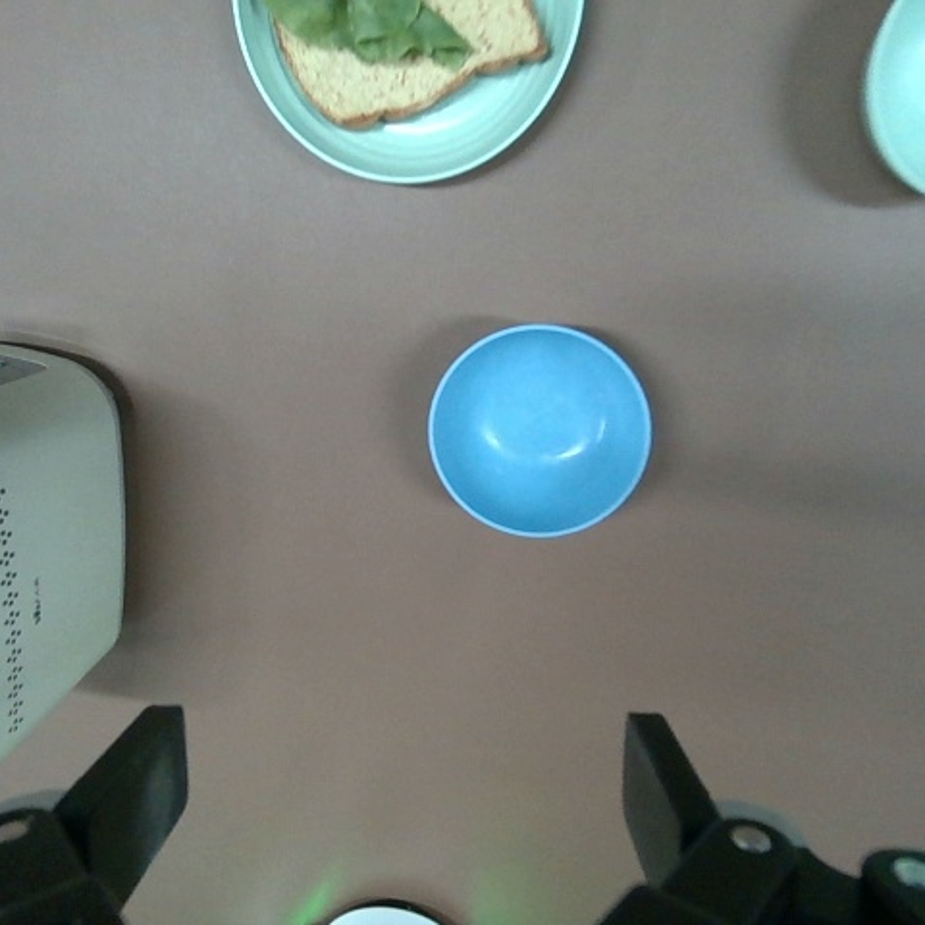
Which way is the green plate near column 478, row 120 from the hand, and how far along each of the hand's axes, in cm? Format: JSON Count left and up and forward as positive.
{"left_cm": -2.5, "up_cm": 24.5, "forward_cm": 30.1}
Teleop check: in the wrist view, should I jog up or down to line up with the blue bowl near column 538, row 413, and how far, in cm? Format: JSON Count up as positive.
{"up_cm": 7.1}
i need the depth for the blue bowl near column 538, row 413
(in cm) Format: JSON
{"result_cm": 49.9}
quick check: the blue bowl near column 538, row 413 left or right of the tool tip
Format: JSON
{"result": "right"}
